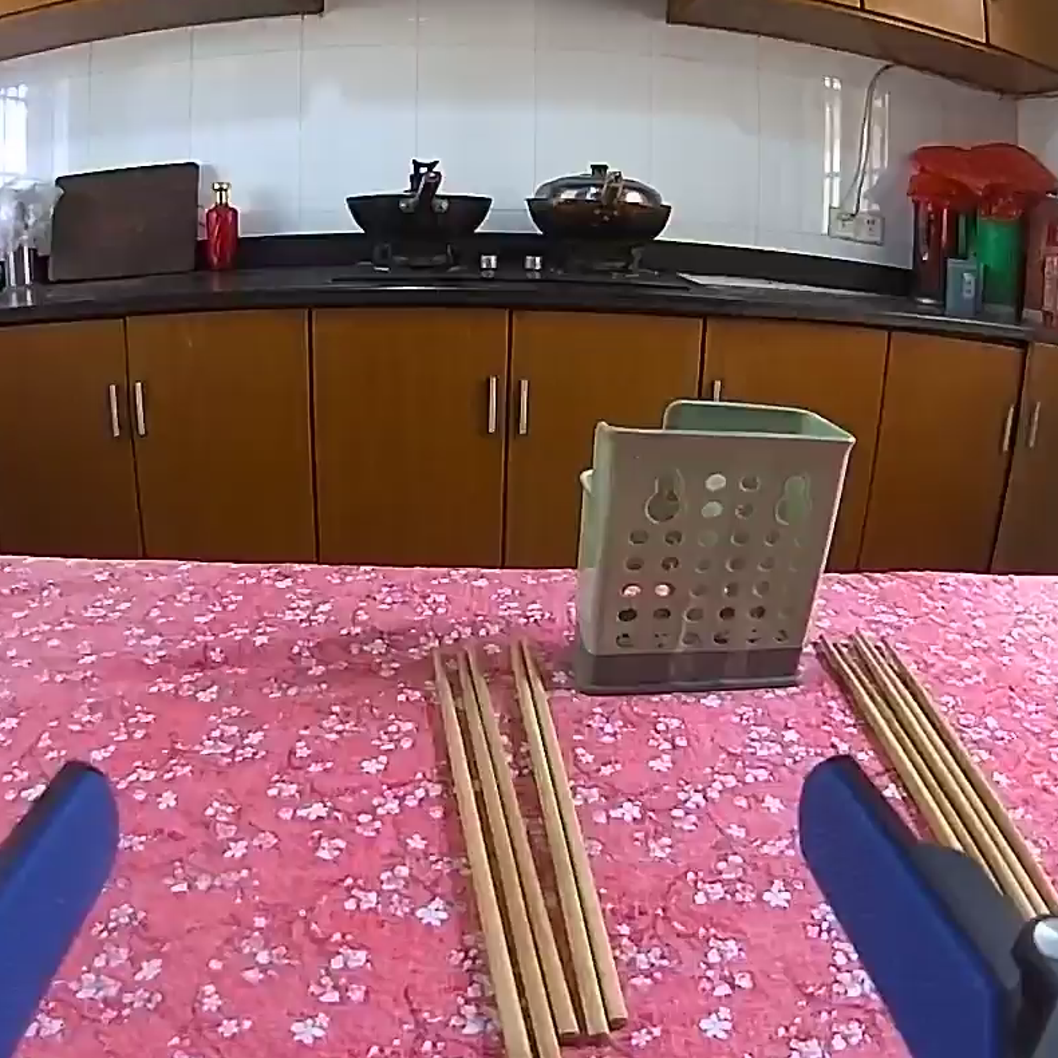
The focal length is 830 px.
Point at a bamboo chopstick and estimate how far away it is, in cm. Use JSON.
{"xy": [531, 717], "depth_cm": 38.2}
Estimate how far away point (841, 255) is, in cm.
195.3
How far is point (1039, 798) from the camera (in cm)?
30.7
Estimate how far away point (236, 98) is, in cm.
181.2
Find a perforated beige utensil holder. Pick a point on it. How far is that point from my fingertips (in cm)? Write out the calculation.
Where the fingertips would meet: pixel (461, 757), depth ≈ 13.1 cm
Perforated beige utensil holder: pixel (709, 517), depth ≈ 38.0 cm
Ahead = object depth - fingertip depth = 38.0 - 13.1 = 24.9 cm
Right of the fingertips ≈ 11.8 cm
Down from the fingertips ≈ -4.7 cm
Straight-line distance = √(ahead² + right² + down²) = √(24.9² + 11.8² + (-4.7)²) = 28.0 cm
